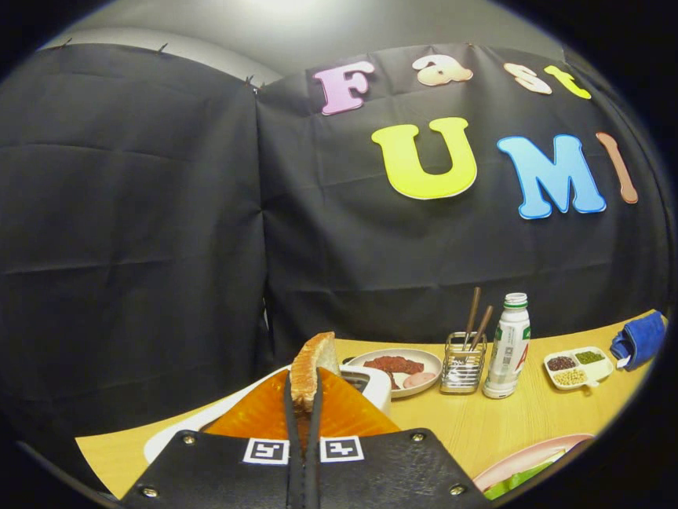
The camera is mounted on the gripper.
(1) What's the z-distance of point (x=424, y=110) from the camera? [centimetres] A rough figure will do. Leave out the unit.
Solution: 67
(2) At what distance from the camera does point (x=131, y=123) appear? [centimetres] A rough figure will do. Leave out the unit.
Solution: 45
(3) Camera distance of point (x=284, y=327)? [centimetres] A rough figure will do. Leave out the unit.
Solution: 84
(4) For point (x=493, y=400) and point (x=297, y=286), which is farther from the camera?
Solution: point (x=297, y=286)
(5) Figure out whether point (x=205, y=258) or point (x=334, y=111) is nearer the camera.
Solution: point (x=205, y=258)
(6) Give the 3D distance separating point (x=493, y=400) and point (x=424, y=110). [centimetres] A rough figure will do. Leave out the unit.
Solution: 87
